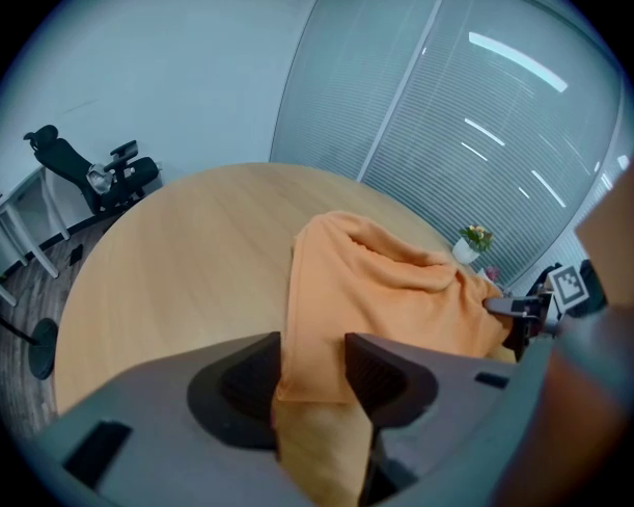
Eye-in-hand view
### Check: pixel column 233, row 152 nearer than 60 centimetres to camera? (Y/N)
N

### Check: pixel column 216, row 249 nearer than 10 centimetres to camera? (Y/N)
N

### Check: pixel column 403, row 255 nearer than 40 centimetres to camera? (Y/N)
Y

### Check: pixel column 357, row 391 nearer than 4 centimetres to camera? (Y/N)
N

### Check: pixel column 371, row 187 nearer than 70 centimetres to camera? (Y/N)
N

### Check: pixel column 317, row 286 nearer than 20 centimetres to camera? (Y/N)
Y

